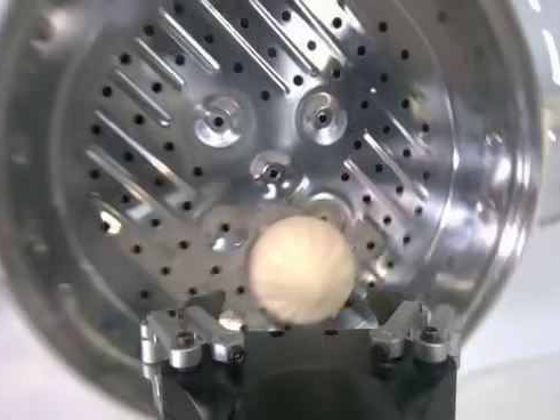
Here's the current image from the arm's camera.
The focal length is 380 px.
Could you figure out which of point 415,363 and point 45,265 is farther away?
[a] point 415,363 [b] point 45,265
[b] point 45,265

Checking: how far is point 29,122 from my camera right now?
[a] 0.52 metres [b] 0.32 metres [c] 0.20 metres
[c] 0.20 metres

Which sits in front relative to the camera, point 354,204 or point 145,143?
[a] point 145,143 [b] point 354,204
[a] point 145,143

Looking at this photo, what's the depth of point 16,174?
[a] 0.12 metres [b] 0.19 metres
[b] 0.19 metres

